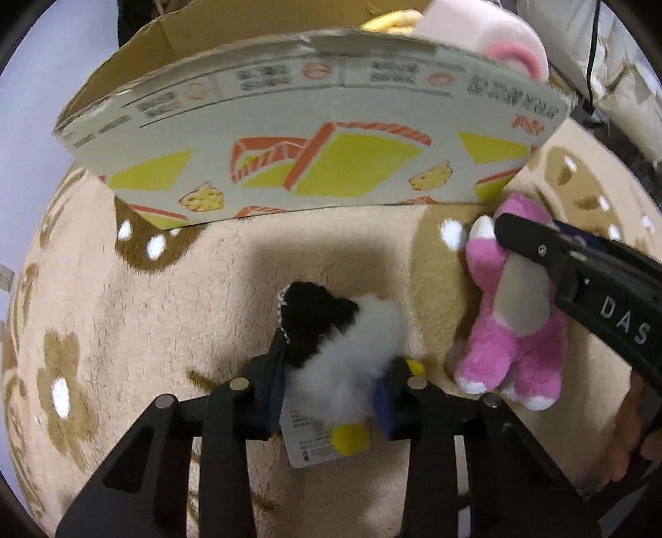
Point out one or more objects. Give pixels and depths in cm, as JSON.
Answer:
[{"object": "open cardboard box", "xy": [310, 137], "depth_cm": 8.3}, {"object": "pink bear", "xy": [513, 323], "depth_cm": 9.4}, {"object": "small black-and-white plush", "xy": [348, 348], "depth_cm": 9.6}]

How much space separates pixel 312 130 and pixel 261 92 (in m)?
0.024

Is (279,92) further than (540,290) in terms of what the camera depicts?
No

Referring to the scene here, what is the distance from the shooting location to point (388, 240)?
0.132m

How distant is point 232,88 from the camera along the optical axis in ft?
0.186

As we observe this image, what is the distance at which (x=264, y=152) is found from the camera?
88 millimetres

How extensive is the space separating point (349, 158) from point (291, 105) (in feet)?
0.120

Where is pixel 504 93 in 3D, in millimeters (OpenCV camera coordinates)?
(63, -63, 57)

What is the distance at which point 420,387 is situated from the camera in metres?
0.075

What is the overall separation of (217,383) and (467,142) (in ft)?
0.522

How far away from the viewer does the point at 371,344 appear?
9.6cm

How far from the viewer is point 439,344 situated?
4.47 inches

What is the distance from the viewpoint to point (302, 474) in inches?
3.64

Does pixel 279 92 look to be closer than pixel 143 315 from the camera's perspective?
Yes

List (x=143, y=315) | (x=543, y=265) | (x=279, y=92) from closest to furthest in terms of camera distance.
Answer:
(x=279, y=92)
(x=543, y=265)
(x=143, y=315)

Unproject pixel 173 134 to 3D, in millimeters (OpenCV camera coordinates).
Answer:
(-53, -47, 67)

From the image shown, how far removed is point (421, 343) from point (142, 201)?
15.5cm

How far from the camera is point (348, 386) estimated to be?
0.093 metres
